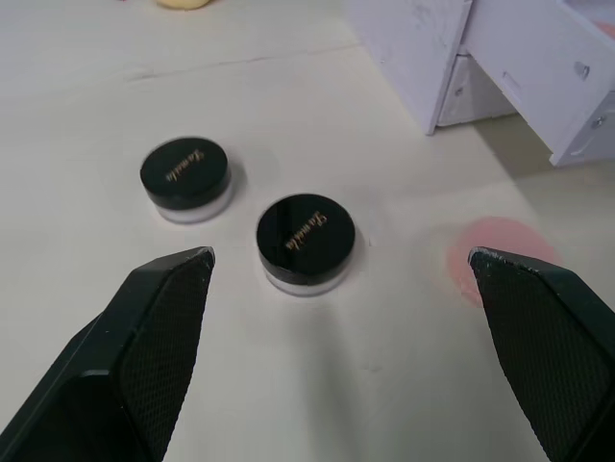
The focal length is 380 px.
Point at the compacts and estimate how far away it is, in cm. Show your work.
Location: (306, 240)
Opposite edges: (257, 239), (355, 239)
Size in the image = 355 − 257 = 98 px
True size ≈ 5.4 cm
Depth = focal length × true size / size in the image = 380 × 5.4 / 98 = 20.9 cm
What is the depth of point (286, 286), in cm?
20.9
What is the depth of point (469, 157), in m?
0.273
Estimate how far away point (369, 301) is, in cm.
21.0
